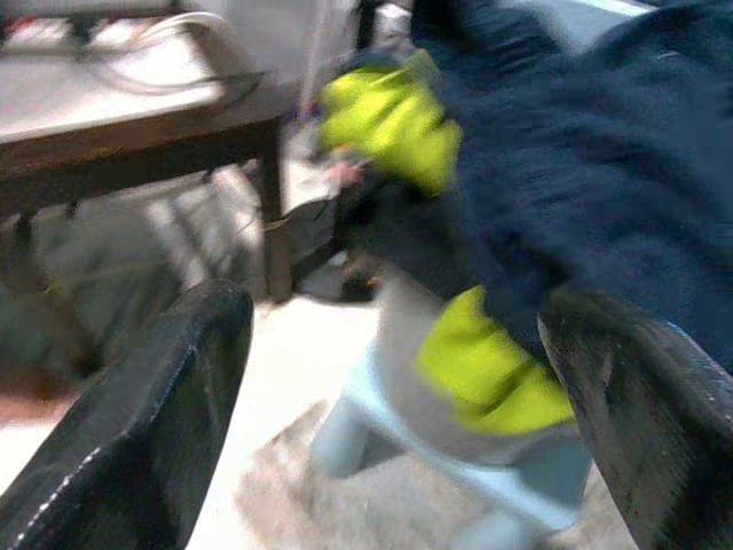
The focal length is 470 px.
the surface at [679, 441] depth value: 2.4in.
excess range of the surface at [103, 78] relative to the surface at [446, 456]: 3.1in.
Distance (the surface at [103, 78], the surface at [481, 486]): 27.1in.
the surface at [469, 393] depth estimate: 9.0in.
the surface at [415, 508] distance from viewpoint: 29.1in.
the surface at [481, 486] depth value: 20.5in.
sensor-to-surface at [104, 309] distance: 33.6in.
the surface at [415, 508] to the surface at [679, 441] dist: 30.1in.
